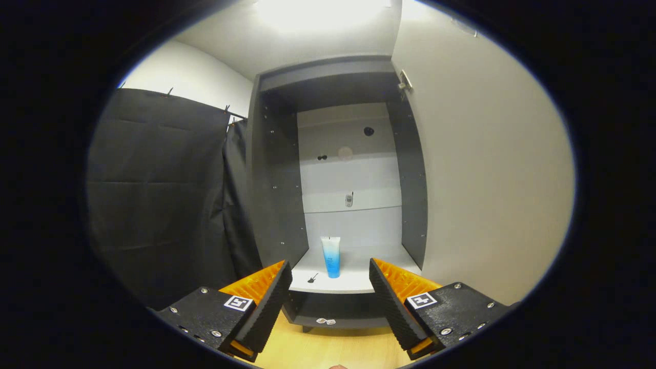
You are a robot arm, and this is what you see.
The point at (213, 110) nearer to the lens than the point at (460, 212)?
no
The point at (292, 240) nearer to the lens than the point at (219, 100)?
yes
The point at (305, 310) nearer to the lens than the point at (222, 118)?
yes
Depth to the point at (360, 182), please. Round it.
56cm
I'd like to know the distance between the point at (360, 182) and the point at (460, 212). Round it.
40cm
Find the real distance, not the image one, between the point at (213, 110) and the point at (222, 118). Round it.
13cm
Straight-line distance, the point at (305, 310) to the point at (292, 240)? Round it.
28cm
